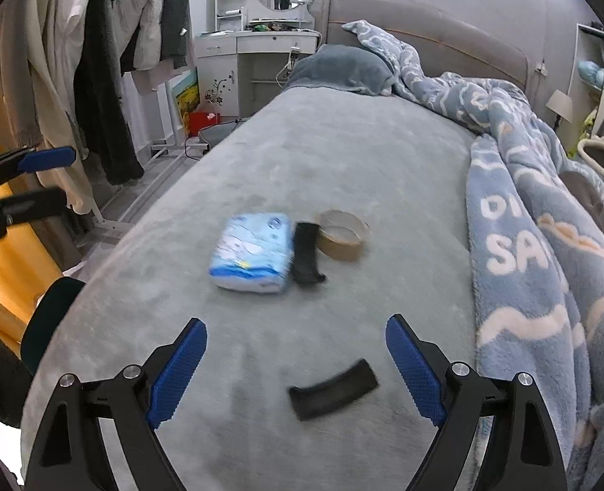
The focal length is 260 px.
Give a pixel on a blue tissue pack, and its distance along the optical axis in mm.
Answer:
[252,252], 195 mm

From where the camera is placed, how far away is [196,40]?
110.4 centimetres

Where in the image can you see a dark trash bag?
(47, 321)

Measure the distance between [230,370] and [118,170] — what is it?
67.7cm

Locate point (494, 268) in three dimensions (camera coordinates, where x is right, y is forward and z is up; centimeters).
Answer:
(17.4, 18.2, -2.0)

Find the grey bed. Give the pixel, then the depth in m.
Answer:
[337,155], 0.360 m

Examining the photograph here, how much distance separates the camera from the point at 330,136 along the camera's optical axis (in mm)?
412

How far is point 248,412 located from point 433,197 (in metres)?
0.31

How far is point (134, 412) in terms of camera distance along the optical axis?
0.05 m

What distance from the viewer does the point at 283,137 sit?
1.318 ft

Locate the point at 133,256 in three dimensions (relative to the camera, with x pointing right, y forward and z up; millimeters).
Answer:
(-160, 204, -10)

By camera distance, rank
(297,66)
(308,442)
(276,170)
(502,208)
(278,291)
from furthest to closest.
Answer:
(297,66)
(276,170)
(502,208)
(278,291)
(308,442)

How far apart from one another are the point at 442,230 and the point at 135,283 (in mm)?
302

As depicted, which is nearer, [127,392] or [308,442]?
[127,392]

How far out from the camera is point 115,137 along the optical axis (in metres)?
0.49

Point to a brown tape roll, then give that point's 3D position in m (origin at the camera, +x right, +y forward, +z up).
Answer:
[342,233], at (0.033, 0.211, 0.010)

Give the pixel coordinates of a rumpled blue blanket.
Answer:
[545,225]

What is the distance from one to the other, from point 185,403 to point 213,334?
52mm

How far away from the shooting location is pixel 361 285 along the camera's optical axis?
0.20 meters

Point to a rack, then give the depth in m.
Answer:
[159, 175], 1.035 m

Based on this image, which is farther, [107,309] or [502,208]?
[502,208]

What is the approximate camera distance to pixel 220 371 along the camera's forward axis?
14.1 centimetres

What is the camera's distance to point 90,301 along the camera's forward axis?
0.17 metres
